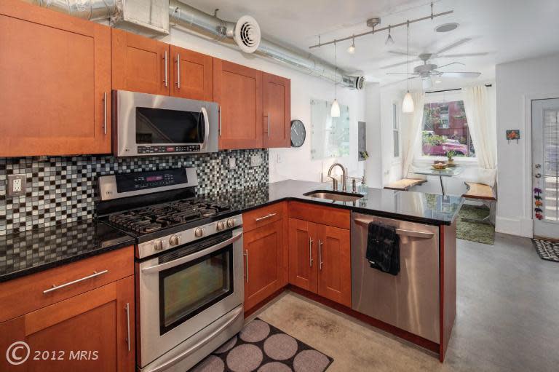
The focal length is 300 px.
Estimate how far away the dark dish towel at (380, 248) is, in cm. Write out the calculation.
Edges: (383, 223), (382, 272)
Physical span ≈ 34.7 cm
Span in the image = √((383 − 382)² + (272 − 223)²) = 49 px
Depth = focal length × physical span ÷ span in the image = 300 × 34.7 ÷ 49 = 212.4 cm
